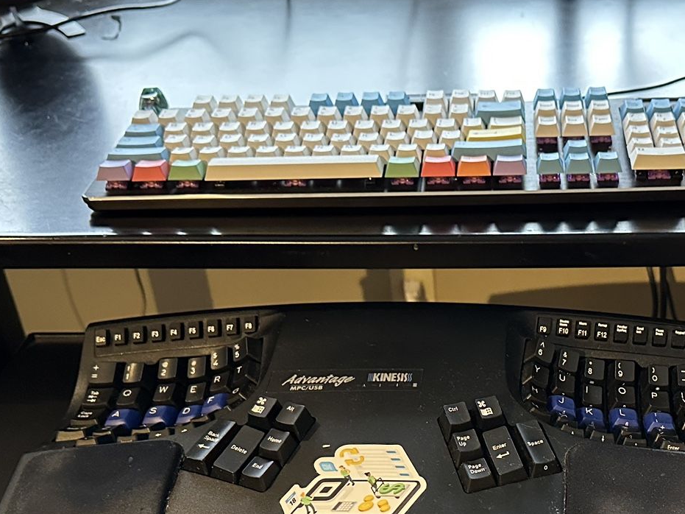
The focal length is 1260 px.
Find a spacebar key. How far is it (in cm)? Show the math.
Position in the image: (296, 168)
Edge pixels: (206, 169), (381, 168)
Span in pixels = sqrt((381 - 206)^2 + (169 - 168)^2) = 175 px
Physical span ≈ 10.8 cm
Distance from the camera = focal length * physical span / span in pixels = 1260 * 10.8 / 175 = 77.8 cm
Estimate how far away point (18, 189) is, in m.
0.820
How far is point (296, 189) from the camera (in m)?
0.778
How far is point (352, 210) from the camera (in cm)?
78.2
